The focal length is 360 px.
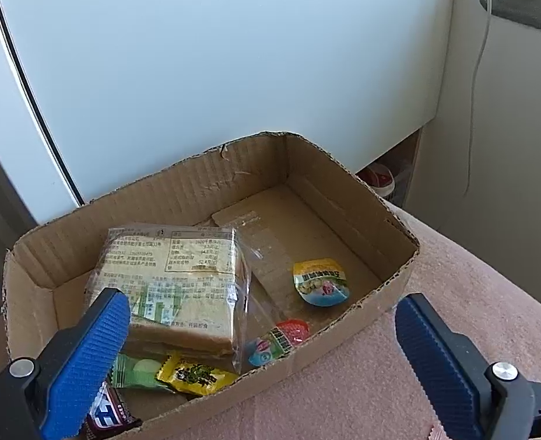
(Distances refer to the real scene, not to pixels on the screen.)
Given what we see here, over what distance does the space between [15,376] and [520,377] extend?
0.12 m

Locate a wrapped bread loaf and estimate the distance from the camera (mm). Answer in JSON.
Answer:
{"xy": [169, 289], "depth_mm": 223}

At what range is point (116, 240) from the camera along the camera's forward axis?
9.72 inches

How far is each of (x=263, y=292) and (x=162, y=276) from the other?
0.245 feet

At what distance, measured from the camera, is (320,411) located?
202mm

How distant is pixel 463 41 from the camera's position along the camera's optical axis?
49.5cm

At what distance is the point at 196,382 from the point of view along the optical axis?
0.21 metres

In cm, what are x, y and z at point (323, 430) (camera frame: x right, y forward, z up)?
(3.3, 19.3, -13.0)

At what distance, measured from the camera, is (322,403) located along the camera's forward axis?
0.21 metres

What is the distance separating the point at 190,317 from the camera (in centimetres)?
21.2

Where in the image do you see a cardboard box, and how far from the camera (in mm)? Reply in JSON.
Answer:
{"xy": [380, 231], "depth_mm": 243}

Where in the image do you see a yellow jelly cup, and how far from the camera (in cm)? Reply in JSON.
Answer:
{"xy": [321, 283], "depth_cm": 23.9}

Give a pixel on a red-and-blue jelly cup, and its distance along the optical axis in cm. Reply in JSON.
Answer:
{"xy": [278, 339], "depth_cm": 21.5}

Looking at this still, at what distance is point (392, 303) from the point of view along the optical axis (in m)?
0.24

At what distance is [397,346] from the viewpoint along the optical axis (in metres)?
0.23

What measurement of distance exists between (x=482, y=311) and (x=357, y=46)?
0.32 metres

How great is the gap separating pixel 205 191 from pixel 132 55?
0.421ft

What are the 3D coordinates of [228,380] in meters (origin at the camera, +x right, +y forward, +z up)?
(-0.026, 0.210, -0.101)

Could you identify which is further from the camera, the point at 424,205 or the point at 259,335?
the point at 424,205

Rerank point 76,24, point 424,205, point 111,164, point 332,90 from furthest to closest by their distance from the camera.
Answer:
point 424,205
point 332,90
point 111,164
point 76,24

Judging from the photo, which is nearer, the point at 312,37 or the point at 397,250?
the point at 397,250
